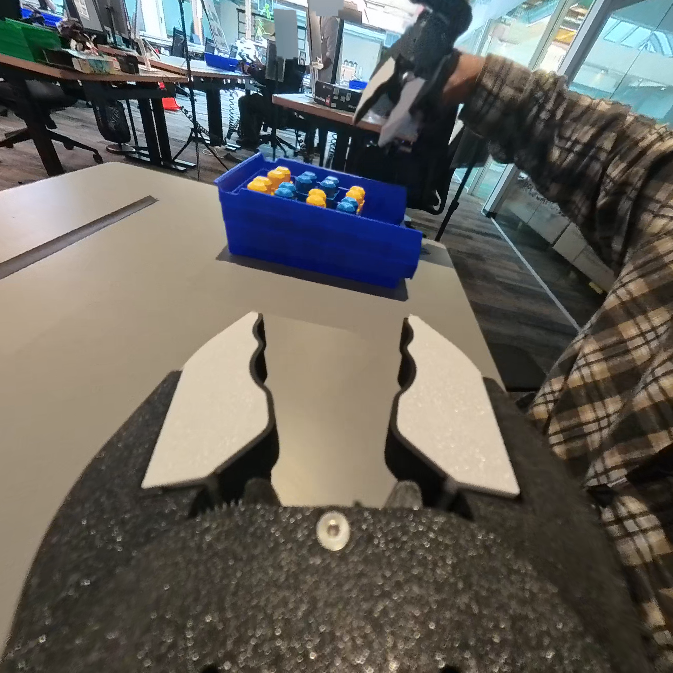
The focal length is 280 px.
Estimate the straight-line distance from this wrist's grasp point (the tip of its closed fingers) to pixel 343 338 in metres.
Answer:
0.203

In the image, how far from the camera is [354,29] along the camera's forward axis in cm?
452.0

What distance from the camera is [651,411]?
23.7 cm

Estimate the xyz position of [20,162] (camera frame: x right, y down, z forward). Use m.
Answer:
(-2.459, -1.357, 2.197)

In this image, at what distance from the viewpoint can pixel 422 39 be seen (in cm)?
38.2

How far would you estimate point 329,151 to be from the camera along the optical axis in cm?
315.3

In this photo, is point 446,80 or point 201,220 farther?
point 201,220

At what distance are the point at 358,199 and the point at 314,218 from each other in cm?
12.3

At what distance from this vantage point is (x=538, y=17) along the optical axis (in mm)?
3703

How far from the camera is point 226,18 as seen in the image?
14.218 ft

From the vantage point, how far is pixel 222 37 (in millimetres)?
3401

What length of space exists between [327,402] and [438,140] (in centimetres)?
189.3

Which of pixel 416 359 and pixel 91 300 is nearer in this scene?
pixel 416 359

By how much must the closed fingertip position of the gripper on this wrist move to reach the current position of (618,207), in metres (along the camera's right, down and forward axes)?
(0.369, -0.159, 0.226)

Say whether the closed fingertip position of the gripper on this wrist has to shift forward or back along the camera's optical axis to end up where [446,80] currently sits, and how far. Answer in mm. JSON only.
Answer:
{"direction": "forward", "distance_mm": 250}

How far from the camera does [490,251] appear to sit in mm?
2866

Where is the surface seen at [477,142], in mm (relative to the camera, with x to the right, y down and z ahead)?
(714, -981, 1426)

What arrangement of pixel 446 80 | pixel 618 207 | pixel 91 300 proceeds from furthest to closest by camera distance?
pixel 446 80 > pixel 618 207 > pixel 91 300

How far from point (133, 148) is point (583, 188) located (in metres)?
3.882

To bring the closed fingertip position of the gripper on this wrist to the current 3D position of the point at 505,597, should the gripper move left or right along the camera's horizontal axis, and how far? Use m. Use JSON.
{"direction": "right", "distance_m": 0.026}

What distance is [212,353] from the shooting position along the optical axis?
3.80 inches

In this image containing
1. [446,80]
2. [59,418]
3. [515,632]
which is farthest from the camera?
[446,80]

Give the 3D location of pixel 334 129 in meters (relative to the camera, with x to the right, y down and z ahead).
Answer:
(-0.010, -1.109, 1.510)

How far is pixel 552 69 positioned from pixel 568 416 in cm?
503.7

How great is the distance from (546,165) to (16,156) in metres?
3.584

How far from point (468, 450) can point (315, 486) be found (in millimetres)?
178
